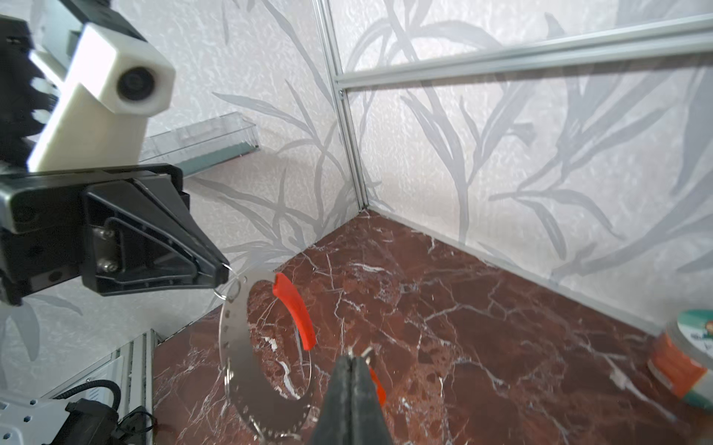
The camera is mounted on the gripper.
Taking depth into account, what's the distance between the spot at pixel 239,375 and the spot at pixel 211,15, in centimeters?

The 3D distance between the spot at pixel 239,375 and the spot at pixel 211,15 comes to 68.8 centimeters.

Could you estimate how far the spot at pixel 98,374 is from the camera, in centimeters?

The spot at pixel 98,374 is at a depth of 58.3 centimeters.

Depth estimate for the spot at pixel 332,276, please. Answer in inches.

The spot at pixel 332,276 is at a depth of 26.0 inches.

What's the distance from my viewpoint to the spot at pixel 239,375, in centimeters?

The camera is separated from the spot at pixel 239,375 by 15.1 centimeters.

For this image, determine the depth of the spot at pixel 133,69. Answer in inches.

From where the picture was taken, the spot at pixel 133,69 is about 4.9 inches away.

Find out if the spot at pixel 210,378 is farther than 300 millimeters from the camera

Yes

